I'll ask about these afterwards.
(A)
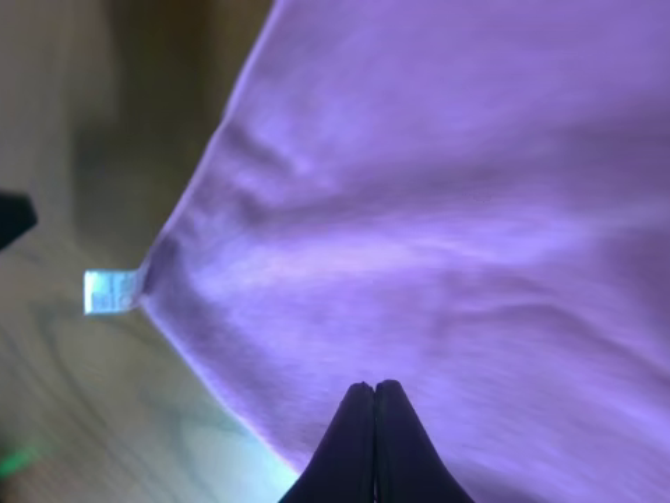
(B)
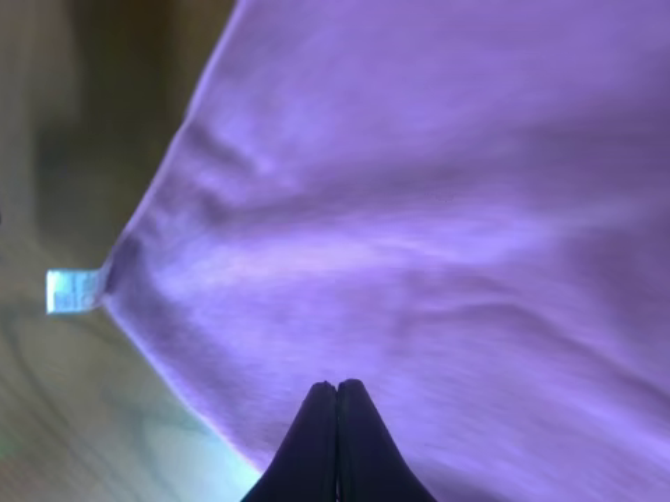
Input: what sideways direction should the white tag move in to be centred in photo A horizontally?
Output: right
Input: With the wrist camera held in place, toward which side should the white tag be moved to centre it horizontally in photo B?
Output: right
